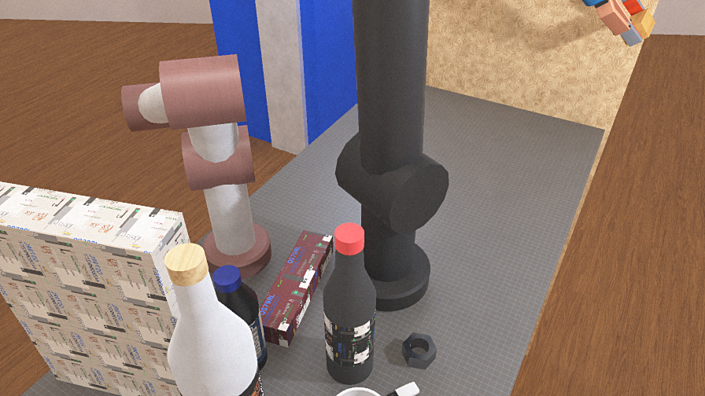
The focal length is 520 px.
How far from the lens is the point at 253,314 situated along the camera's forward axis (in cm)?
59.5

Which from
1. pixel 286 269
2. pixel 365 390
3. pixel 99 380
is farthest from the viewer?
pixel 286 269

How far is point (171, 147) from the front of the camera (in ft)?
8.346

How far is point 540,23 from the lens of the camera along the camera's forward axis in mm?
1055

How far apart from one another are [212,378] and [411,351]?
0.293m

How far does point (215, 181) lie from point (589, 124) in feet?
2.748

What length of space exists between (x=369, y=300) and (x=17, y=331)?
1630 mm

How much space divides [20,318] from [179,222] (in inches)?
9.82

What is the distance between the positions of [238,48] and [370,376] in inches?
77.60

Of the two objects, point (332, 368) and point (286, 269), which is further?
point (286, 269)

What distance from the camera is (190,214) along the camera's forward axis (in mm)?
2155

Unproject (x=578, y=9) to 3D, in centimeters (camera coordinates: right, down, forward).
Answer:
(44.0, -36.8, 100.4)

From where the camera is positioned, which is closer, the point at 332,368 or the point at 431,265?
the point at 332,368

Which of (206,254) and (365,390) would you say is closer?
(365,390)

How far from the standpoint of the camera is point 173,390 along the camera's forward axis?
58.6 cm

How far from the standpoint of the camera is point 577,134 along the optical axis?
1.093m

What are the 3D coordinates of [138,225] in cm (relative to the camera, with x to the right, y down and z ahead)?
(-19.1, 2.5, 46.2)

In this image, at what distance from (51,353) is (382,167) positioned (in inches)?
17.49

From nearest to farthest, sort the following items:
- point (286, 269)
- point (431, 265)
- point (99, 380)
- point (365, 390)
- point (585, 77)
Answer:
point (365, 390)
point (99, 380)
point (286, 269)
point (431, 265)
point (585, 77)

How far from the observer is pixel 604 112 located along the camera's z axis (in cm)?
109.0

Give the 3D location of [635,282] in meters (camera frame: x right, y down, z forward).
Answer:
(1.023, 0.306, 1.867)

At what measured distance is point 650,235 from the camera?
205.9 cm

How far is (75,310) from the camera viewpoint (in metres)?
0.527
